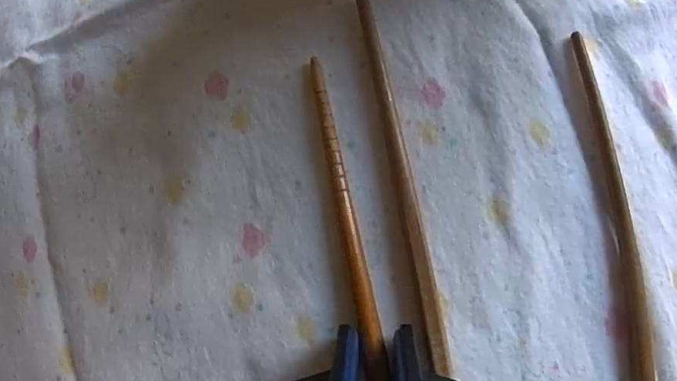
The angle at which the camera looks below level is 77°.
